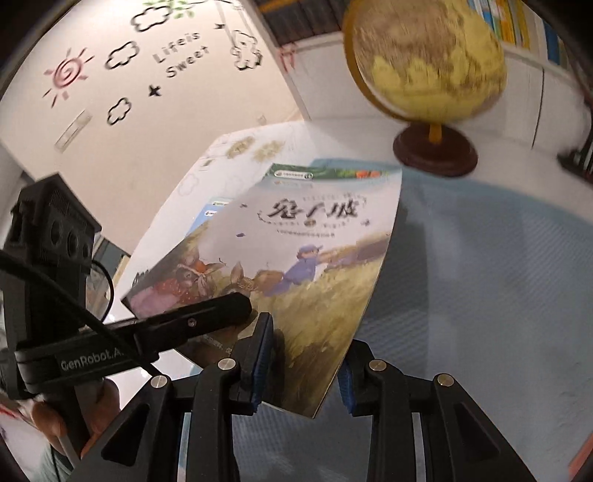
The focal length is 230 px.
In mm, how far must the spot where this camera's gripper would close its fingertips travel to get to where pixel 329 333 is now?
21

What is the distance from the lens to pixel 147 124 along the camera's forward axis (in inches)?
36.64

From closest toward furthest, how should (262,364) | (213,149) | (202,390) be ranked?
1. (202,390)
2. (262,364)
3. (213,149)

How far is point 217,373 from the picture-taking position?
71 mm

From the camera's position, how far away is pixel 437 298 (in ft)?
0.600

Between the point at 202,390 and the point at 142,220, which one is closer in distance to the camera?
the point at 202,390

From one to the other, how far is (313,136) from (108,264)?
4.600 ft

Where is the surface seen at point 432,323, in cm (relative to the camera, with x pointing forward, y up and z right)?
(17.5, -5.4, 12.0)

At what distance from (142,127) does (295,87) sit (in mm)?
1121

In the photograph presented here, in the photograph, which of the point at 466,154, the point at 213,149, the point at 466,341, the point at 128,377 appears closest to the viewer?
the point at 466,341

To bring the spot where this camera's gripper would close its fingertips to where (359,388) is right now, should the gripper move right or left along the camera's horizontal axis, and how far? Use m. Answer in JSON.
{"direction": "right", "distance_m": 0.020}

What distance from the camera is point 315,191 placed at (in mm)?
220

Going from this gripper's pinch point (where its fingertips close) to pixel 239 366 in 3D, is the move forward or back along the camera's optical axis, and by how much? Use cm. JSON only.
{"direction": "back", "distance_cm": 5.2}

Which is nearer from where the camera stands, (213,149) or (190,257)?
(190,257)

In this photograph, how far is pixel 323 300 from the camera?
0.427 ft

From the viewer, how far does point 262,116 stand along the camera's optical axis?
1672 mm

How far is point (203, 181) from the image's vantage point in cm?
48.3

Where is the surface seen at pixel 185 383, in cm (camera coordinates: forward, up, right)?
(6.9, -4.5, -4.2)

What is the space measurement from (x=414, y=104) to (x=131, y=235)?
1.429m

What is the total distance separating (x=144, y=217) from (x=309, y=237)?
4.388ft

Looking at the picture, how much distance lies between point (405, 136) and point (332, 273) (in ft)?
0.939

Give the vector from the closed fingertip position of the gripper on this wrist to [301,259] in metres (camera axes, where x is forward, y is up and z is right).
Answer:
(0.031, 0.039, 0.000)

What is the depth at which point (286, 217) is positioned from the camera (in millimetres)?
201

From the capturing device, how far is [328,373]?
101 mm

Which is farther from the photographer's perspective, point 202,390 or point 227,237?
point 227,237

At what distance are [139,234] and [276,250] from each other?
1.331 meters

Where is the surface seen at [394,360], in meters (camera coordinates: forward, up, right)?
(0.173, -0.085, 0.083)
